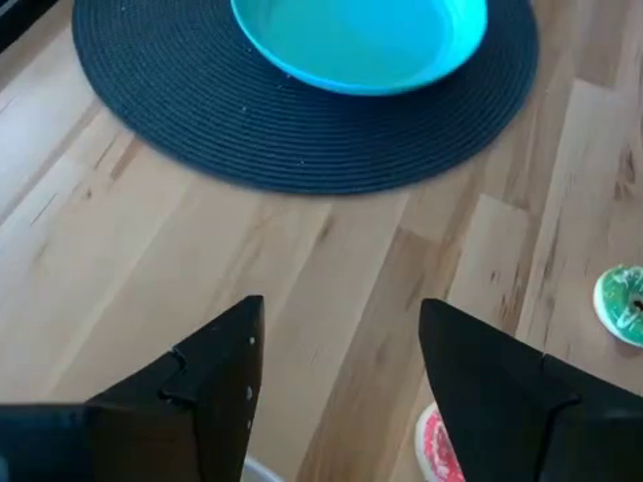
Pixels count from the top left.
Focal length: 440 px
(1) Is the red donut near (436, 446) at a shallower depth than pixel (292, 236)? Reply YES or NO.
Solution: YES
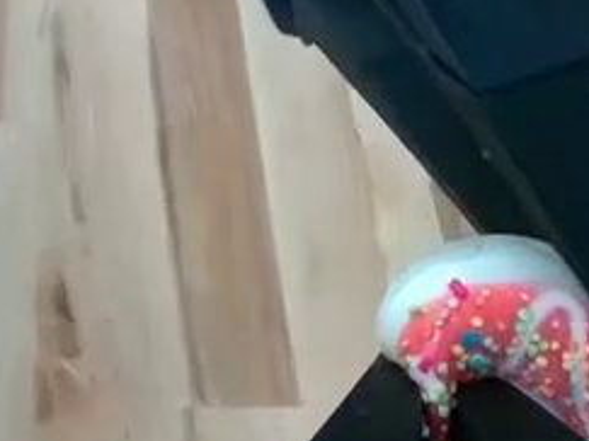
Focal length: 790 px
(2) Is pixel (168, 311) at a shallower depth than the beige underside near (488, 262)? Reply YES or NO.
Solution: NO
